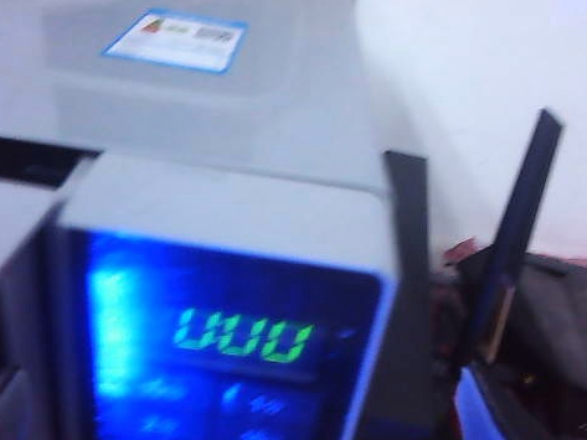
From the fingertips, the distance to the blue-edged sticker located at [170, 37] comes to 0.178 metres.
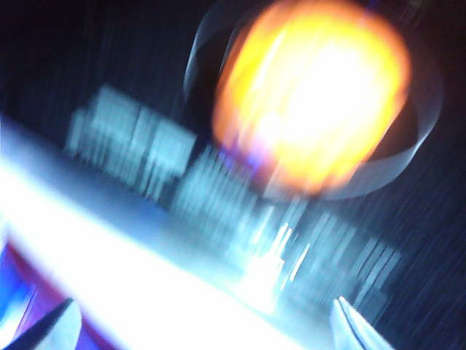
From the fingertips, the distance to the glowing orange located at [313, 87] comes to 0.086 metres.
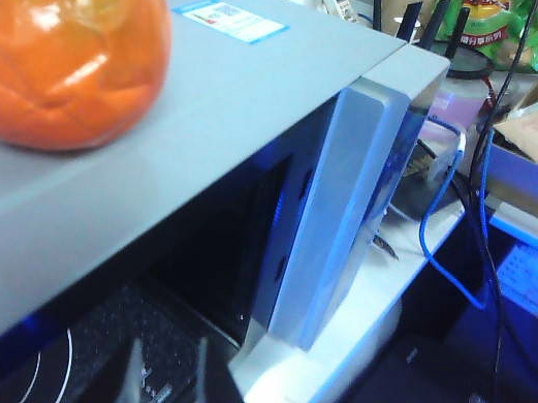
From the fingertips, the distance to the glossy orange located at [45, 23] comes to 0.089 metres.
